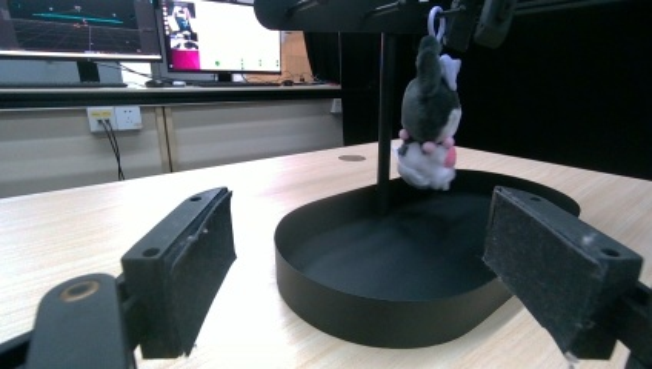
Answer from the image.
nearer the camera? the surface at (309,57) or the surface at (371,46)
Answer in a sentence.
When the surface at (309,57) and the surface at (371,46) are compared by distance to the camera, the closer is the surface at (371,46).

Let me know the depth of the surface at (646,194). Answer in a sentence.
The estimated depth of the surface at (646,194) from the camera is 1.4 feet.

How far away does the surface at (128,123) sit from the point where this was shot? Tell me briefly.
The surface at (128,123) is at a depth of 4.2 feet.

